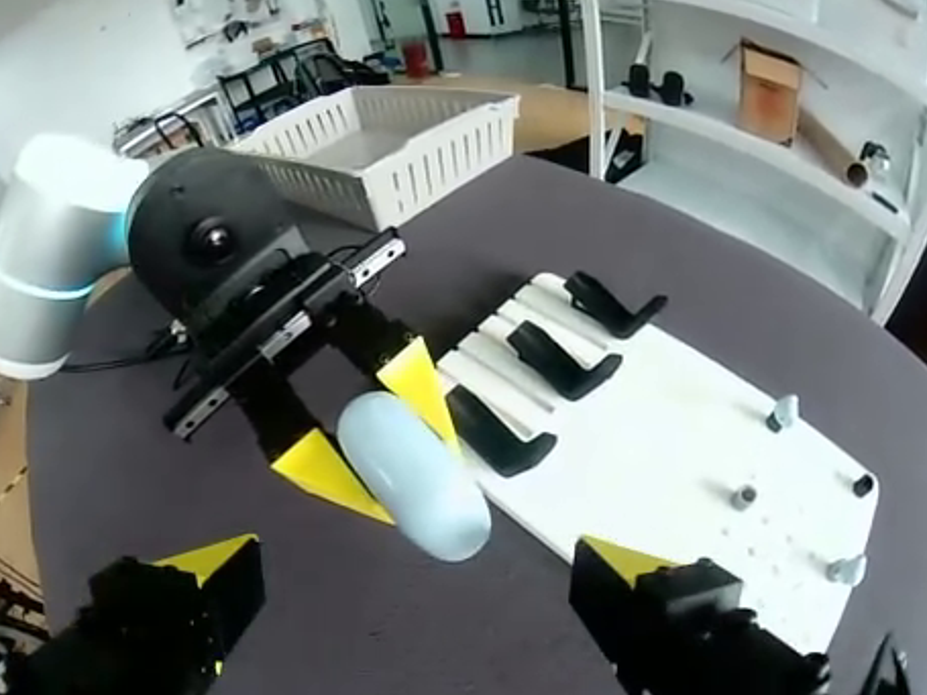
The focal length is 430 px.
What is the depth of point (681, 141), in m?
1.389
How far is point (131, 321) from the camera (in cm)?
40.8
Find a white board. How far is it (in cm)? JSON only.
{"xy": [679, 431], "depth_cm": 21.4}
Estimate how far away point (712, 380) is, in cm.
22.8
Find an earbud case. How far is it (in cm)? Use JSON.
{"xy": [410, 475], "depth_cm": 10.5}
